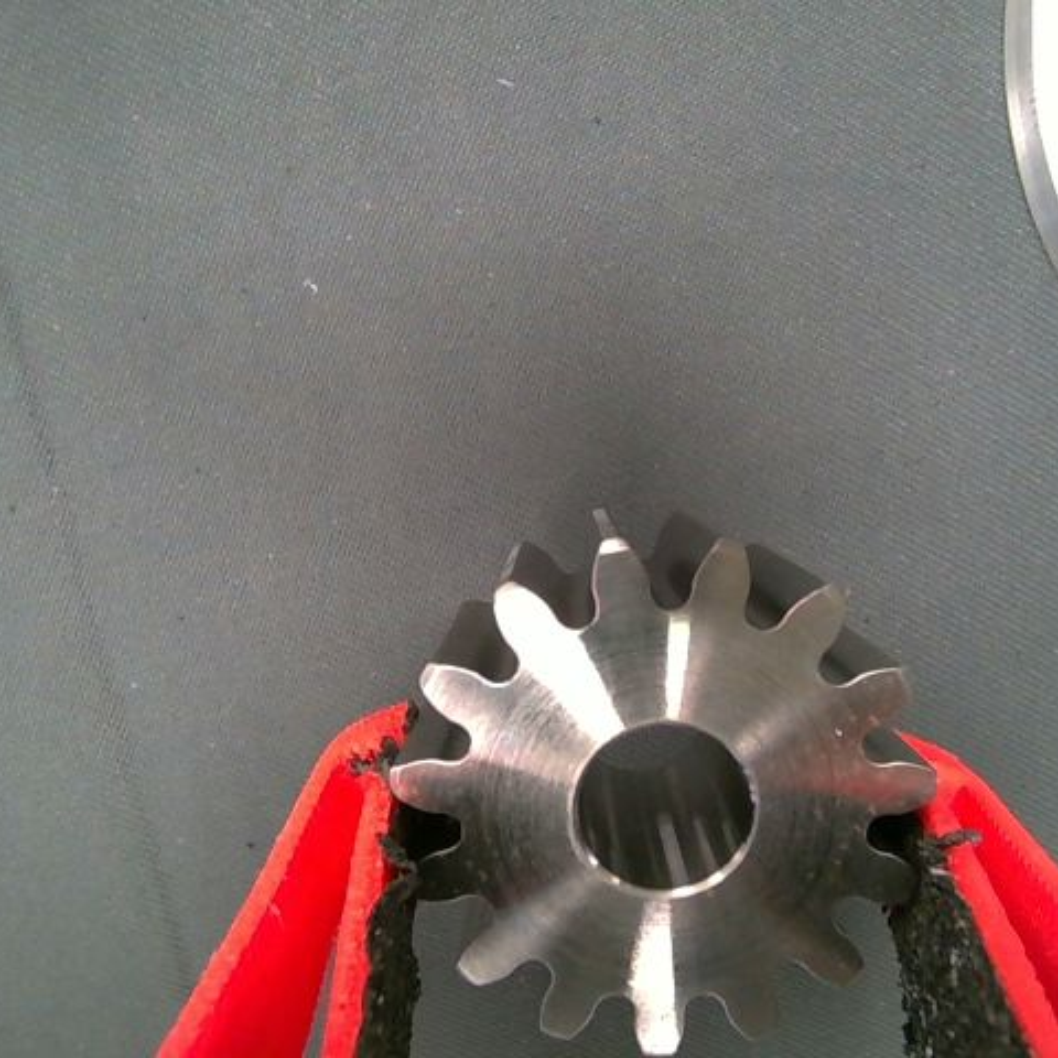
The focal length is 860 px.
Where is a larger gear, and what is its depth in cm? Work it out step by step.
Location: (668, 787)
Endpoints: (617, 994), (714, 542)
Size in the image = √((714 - 617)² + (994 - 542)²) = 462 px
Physical size ≈ 4.2 cm
Depth = focal length · physical size / size in the image = 860 · 4.2 / 462 = 7.8 cm
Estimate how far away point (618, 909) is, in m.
0.075
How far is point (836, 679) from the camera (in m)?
0.075
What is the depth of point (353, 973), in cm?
6.2
